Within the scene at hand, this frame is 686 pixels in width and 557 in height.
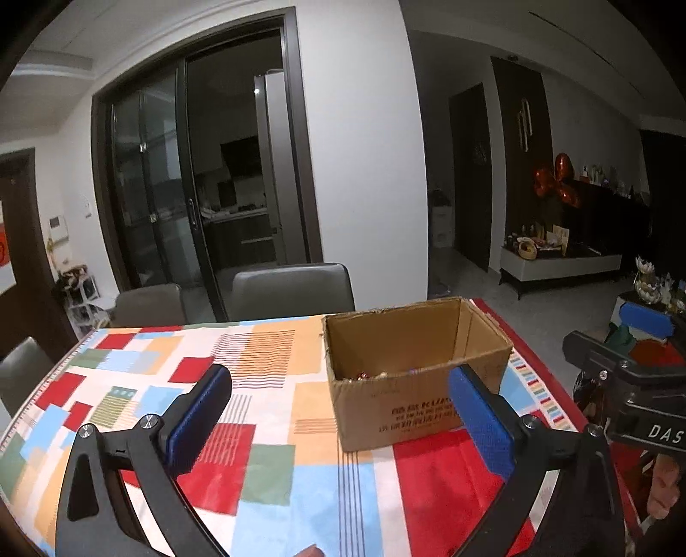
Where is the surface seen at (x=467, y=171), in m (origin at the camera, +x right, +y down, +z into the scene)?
(1.534, -1.442, 2.668)

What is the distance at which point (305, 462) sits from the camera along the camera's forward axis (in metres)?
0.318

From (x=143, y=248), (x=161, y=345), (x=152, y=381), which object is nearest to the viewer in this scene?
(x=152, y=381)

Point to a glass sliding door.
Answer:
(196,177)

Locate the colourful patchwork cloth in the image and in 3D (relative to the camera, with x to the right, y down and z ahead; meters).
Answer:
(257, 429), at (-0.135, 0.227, 0.378)

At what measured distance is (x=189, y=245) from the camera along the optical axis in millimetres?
1491

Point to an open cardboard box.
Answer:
(412, 369)

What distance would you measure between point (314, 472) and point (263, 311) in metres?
0.533

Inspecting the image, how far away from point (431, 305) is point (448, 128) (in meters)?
3.570

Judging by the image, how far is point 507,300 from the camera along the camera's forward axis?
2.012m

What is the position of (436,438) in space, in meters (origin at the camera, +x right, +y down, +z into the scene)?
(0.143, 0.217, 0.329)

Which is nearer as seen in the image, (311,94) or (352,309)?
(352,309)

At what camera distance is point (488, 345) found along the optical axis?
0.335 m

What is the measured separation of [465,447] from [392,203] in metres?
1.233

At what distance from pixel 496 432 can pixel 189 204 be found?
67.16 inches

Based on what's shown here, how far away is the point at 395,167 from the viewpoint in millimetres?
1234

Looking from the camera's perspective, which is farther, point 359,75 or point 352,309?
point 359,75

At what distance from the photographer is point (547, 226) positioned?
2003 millimetres

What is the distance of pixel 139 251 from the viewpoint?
148.3 centimetres

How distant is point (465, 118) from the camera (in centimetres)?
233.2
